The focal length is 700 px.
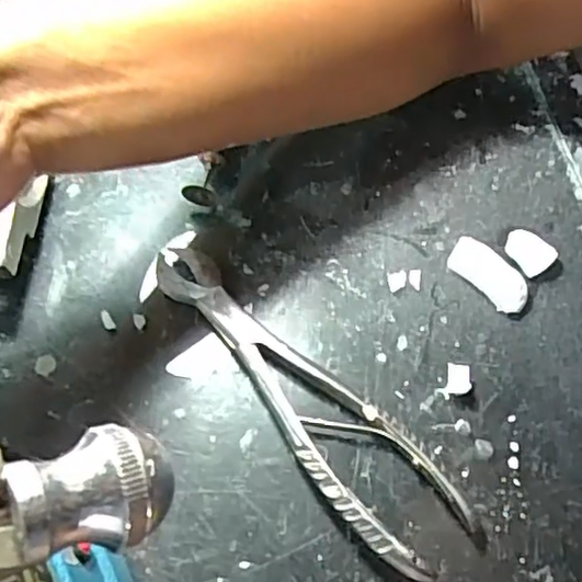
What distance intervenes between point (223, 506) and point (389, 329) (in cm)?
11.7

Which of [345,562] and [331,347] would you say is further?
[331,347]

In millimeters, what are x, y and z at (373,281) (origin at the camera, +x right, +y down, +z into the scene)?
(43, -5, 370)

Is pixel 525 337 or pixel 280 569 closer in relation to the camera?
pixel 280 569

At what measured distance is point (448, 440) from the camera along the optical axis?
33.6 centimetres

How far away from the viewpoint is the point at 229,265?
1.228ft

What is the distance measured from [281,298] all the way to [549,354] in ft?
0.45

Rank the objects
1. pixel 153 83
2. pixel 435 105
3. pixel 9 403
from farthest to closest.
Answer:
pixel 435 105
pixel 9 403
pixel 153 83

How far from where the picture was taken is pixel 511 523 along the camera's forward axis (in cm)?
32.0

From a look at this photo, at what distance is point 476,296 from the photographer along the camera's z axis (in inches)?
14.36

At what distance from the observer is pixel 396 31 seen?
324 mm

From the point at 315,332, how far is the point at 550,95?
0.695 feet

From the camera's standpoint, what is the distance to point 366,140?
1.332 feet

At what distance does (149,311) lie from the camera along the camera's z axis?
14.41 inches

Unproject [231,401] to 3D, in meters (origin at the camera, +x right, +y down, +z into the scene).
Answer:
(-0.029, 0.054, 0.347)

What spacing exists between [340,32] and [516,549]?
243mm

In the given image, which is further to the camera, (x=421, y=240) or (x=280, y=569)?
(x=421, y=240)

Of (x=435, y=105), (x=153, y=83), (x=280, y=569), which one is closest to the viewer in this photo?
(x=153, y=83)

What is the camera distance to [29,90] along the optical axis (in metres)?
0.25

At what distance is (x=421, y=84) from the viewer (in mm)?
372

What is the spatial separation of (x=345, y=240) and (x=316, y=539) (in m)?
0.15

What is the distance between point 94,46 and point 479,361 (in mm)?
228

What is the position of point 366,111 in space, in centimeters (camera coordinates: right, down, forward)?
(4.0, -9.4, 36.3)
